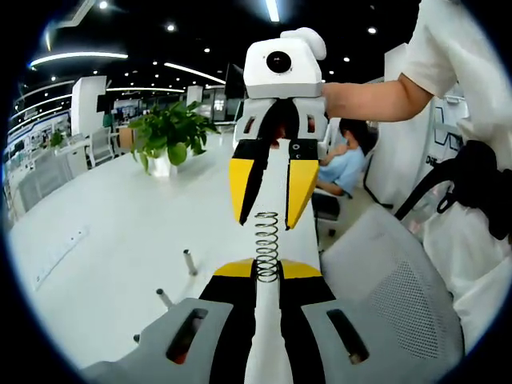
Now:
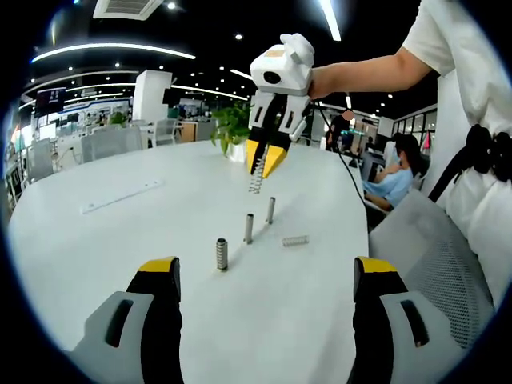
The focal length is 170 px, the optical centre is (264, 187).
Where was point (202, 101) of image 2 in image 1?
[140, 99]
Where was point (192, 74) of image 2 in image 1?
[126, 74]
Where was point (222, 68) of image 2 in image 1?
[155, 63]
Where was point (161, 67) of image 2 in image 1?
[95, 72]
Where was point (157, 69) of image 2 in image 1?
[91, 74]
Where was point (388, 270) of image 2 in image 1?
on the gripper
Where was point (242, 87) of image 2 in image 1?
[178, 80]
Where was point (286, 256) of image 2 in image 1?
hidden
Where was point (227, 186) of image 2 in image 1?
[147, 220]
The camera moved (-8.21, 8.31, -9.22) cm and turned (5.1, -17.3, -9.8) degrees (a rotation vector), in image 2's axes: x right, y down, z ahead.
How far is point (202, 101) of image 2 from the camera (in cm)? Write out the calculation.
Same point in image 1: (140, 99)
Lens distortion: too large to triangulate
Depth by eye ≈ 562.3 cm
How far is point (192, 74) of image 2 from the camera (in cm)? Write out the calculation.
Same point in image 1: (126, 74)
Lens distortion: too large to triangulate
Depth by eye ≈ 465.6 cm
